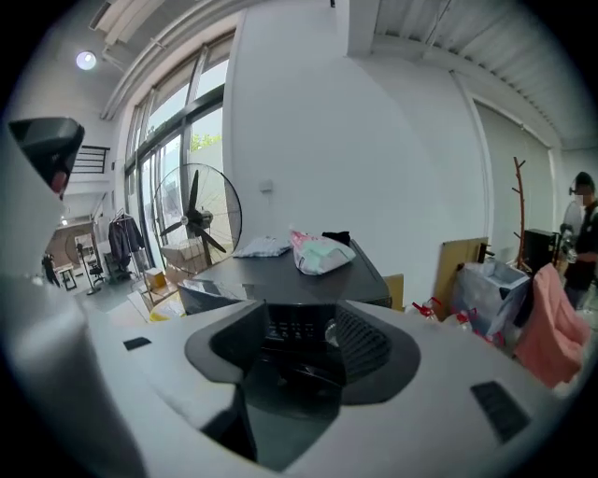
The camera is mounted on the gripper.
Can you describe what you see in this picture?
A bright indoor space with white walls and tall windows, where a dark table holds plastic packages, with a large fan to the left and a person standing at the far right.
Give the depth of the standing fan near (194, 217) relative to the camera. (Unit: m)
Roughly 1.03 metres
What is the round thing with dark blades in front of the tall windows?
A large fan
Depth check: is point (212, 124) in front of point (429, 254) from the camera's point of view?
No
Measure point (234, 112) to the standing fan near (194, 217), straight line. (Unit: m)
Roughly 1.20 metres
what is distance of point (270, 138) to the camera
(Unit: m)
Roughly 1.17 metres
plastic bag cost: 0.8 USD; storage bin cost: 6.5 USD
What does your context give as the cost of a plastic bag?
0.8 USD
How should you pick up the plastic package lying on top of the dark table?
Grip it gently without tearing it
